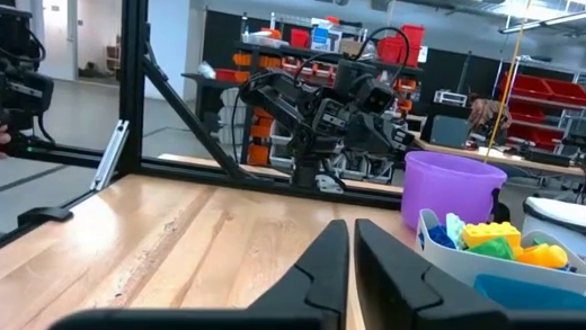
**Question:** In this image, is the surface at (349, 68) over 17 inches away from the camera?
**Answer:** Yes

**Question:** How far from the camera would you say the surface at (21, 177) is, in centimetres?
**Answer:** The depth is 265.3 centimetres.

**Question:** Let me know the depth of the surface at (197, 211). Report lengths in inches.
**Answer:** Around 24.6 inches.

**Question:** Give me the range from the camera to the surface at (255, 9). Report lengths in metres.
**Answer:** About 4.938 metres from the camera.

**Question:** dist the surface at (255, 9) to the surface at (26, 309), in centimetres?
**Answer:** I'd say 509.6 centimetres.

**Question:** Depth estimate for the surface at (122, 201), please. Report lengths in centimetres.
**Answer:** It's roughly 62.4 centimetres from the lens.

